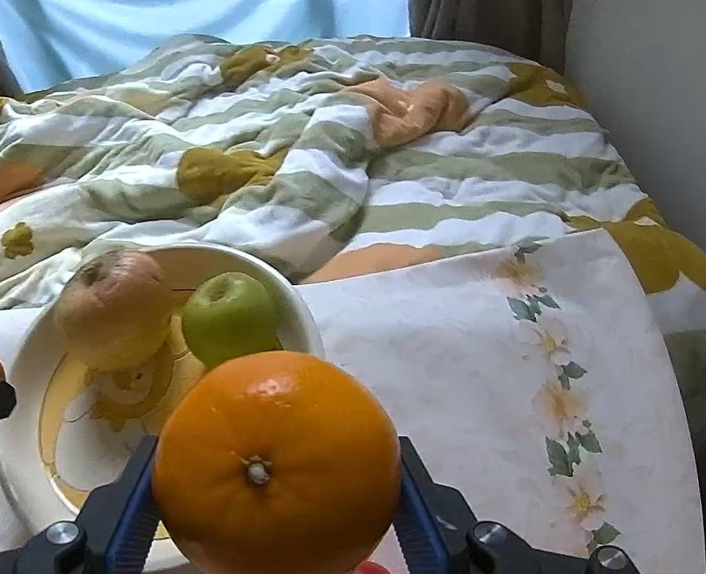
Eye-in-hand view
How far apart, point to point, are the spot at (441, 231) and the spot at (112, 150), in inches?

24 in.

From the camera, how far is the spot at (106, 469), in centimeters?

20 cm.

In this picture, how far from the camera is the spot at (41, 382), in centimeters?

23 cm.

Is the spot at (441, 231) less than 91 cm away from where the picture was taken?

Yes.

